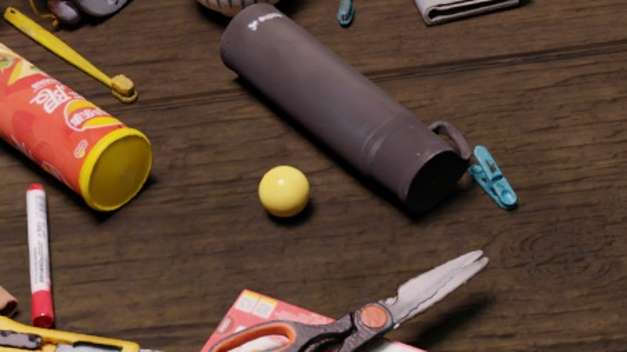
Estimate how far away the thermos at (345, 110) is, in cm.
105.9
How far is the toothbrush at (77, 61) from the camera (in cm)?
117.1
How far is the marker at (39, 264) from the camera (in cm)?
99.4
